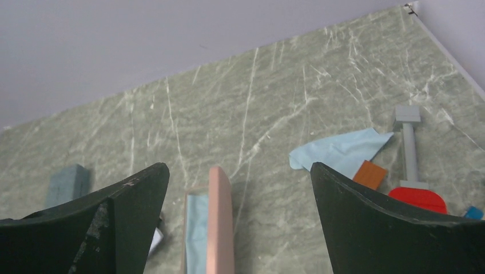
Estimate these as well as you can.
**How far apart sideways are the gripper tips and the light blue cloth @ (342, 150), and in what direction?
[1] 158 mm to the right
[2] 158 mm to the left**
1

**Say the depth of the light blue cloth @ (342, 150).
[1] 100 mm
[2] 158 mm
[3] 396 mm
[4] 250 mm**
3

